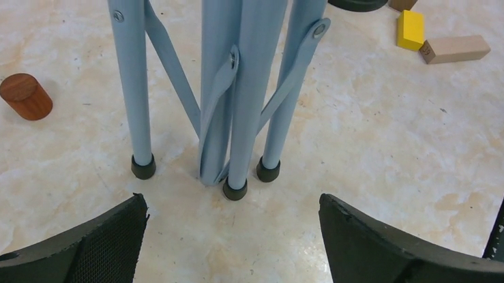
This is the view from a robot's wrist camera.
(1) Before the grasp: does the wooden block near x=460, y=48 fit within a 5.3 cm grip aperture?
Solution: yep
(2) Which object lies further away from the lens, the wooden cylinder near x=22, y=92 or the wooden block near x=460, y=48?
Solution: That would be the wooden block.
(3) Compute the real length of the wooden block near x=460, y=48. In cm, please.
Solution: Probably 7.9 cm.
